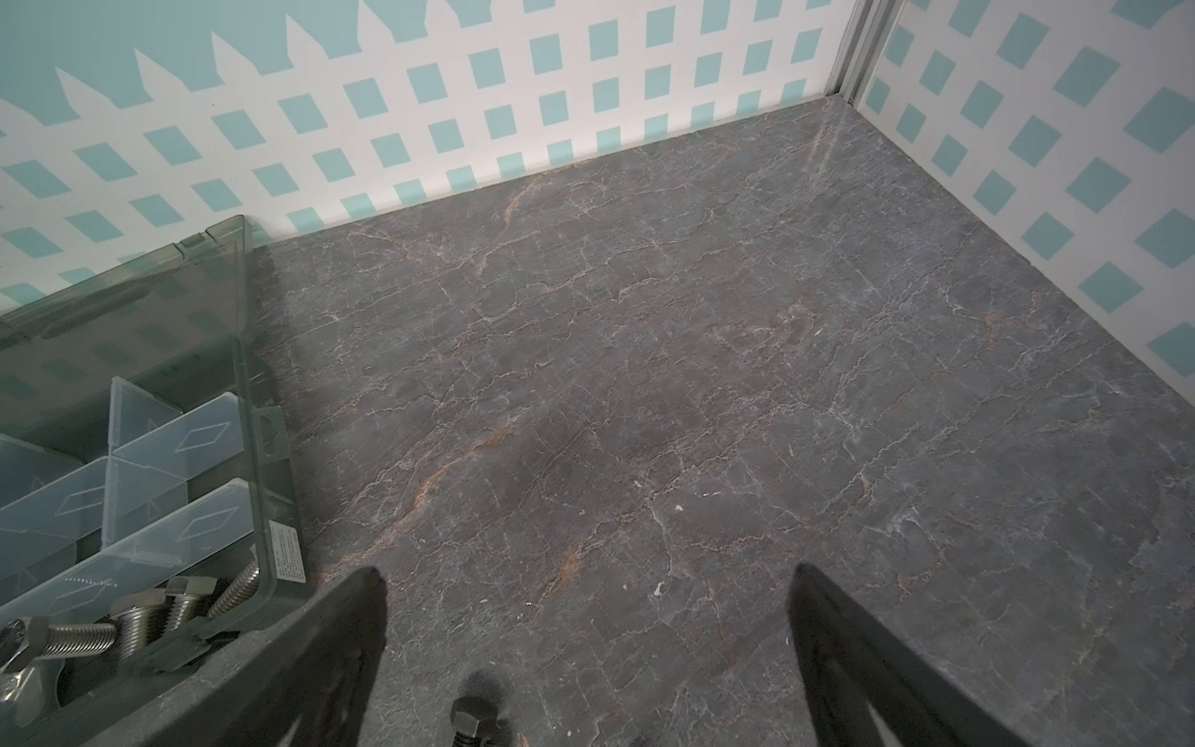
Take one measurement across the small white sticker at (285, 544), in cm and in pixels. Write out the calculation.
Physical span ≈ 3.4 cm
Edges: (281, 523), (292, 581)
Apparent span = √((292 - 281)² + (581 - 523)²) = 59 px
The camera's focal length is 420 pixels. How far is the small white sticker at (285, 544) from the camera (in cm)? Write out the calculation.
Distance = focal length · physical span / apparent span = 420 · 3.4 / 59 = 24.2 cm
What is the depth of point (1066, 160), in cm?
34.7
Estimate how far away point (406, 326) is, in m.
0.368
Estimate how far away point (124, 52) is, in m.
0.336
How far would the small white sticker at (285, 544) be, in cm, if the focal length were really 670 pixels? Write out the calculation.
Distance = focal length · physical span / apparent span = 670 · 3.4 / 59 = 38.6 cm
